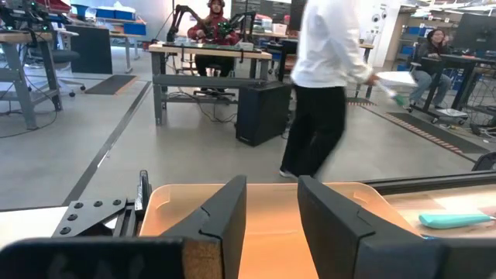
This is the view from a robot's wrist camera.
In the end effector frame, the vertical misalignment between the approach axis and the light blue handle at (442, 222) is 163 millimetres down.
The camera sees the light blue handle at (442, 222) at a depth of 339 millimetres.
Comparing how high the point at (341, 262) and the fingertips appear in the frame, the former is lower.
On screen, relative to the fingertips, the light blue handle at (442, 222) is lower.
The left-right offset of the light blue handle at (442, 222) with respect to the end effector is 251 millimetres to the right.
